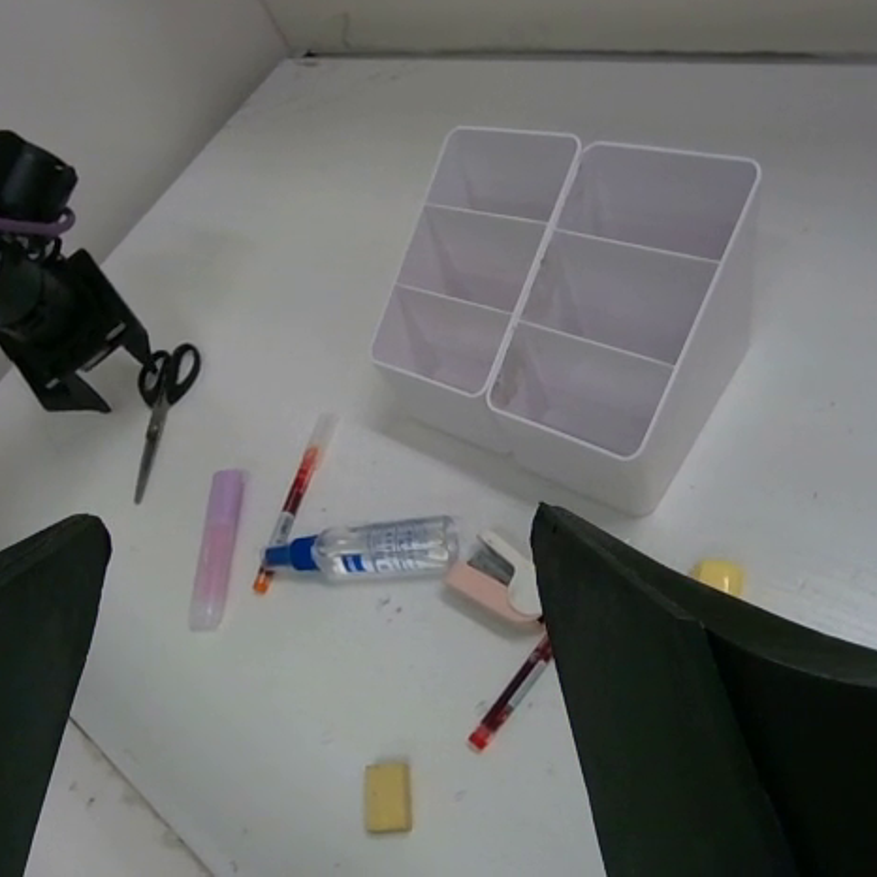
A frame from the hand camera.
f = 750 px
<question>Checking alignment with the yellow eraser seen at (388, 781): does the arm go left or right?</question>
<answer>right</answer>
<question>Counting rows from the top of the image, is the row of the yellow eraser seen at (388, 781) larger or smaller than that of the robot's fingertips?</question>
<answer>larger</answer>
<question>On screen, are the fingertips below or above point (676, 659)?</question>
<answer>above</answer>
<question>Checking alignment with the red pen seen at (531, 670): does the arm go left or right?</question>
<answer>right</answer>
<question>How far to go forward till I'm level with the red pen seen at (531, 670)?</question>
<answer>7.7 cm</answer>
